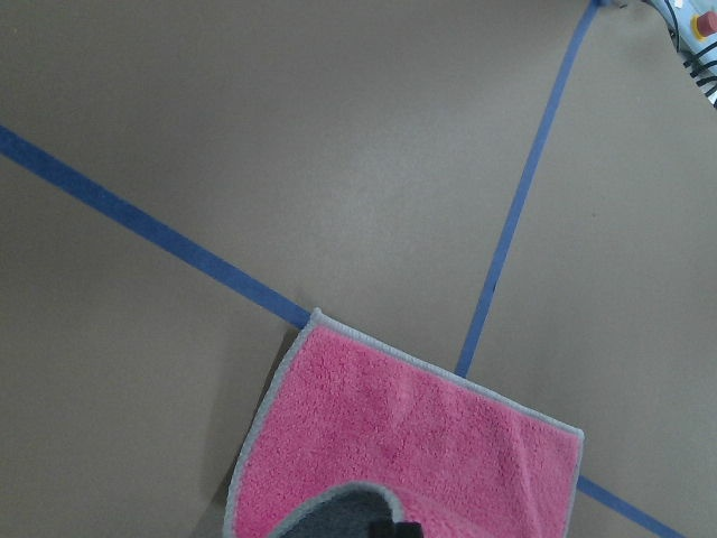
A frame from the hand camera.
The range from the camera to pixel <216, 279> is 10 in.
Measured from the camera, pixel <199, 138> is 10 in away.
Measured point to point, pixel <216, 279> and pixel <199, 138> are 3 in apart.
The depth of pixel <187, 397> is 9 in.
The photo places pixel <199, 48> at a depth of 10 in.
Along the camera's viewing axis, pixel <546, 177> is 15 in out.
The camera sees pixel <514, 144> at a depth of 14 in.
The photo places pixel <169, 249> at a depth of 10 in.
